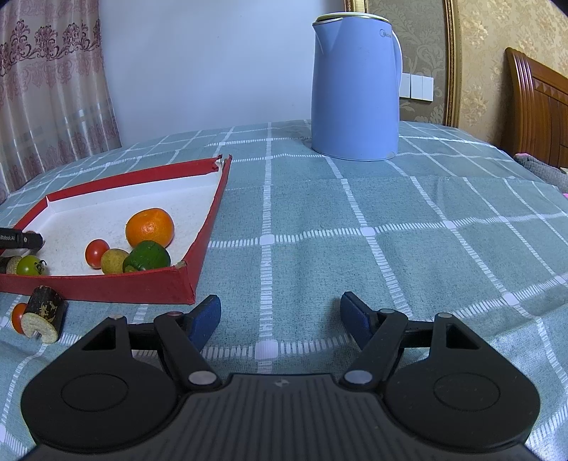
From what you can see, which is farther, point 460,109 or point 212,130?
point 460,109

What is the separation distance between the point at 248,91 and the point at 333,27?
0.759 meters

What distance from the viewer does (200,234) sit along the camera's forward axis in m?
0.175

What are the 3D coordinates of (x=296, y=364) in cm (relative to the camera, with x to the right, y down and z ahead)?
(0.8, 6.6, 12.5)

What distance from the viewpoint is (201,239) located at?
17.9 cm

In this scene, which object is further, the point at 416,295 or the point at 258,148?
the point at 258,148

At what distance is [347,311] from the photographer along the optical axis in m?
0.124

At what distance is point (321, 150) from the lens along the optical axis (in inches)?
15.15

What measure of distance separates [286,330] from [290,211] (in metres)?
0.132

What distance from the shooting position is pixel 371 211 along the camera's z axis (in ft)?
0.790

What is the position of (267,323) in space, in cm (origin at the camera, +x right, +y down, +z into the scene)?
(-0.8, 5.2, 15.0)

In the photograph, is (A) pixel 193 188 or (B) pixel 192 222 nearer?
(B) pixel 192 222

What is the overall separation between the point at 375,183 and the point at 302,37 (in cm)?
81.9

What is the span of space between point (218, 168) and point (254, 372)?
0.233 meters

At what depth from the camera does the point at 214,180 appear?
30.0cm

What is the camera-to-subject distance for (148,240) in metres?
0.178

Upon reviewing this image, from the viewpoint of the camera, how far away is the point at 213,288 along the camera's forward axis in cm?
17.6

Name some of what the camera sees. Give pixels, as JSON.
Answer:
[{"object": "red tomato", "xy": [17, 316]}]
